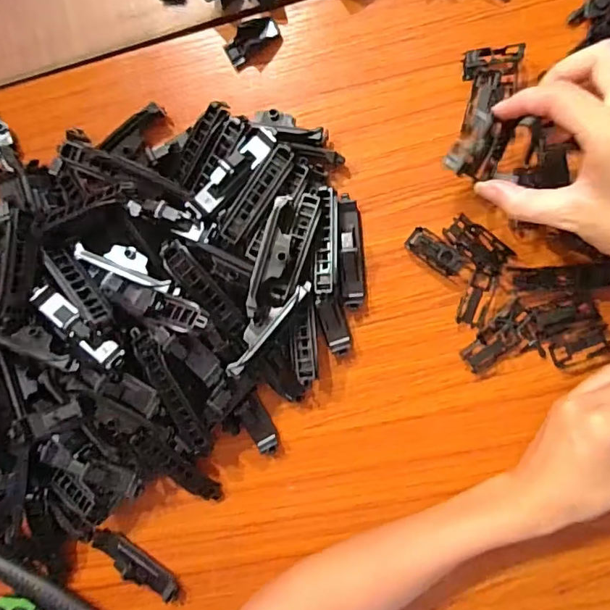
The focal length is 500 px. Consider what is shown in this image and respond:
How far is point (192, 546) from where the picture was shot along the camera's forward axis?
0.386 meters

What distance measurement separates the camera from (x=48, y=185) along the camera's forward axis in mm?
371

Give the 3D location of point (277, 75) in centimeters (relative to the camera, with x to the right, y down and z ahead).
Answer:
(-2.0, -16.6, 37.8)

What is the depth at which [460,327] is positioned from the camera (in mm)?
356

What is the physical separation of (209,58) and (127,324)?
205 mm

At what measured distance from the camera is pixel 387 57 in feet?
1.216

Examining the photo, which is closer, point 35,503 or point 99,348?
point 99,348

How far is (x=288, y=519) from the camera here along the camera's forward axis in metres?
0.377

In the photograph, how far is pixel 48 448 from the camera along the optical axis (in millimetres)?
371

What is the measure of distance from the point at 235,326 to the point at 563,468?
229mm

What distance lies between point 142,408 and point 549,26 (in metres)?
0.384

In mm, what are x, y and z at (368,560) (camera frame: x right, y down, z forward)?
(43, 174, 329)

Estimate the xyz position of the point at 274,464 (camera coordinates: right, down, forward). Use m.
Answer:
(-0.022, 0.120, 0.372)

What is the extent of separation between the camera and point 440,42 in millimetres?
365

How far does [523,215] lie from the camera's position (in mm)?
283

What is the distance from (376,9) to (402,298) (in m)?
0.207

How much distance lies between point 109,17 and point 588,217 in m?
0.369

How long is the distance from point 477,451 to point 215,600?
0.234 m

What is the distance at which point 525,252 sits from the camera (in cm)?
35.0
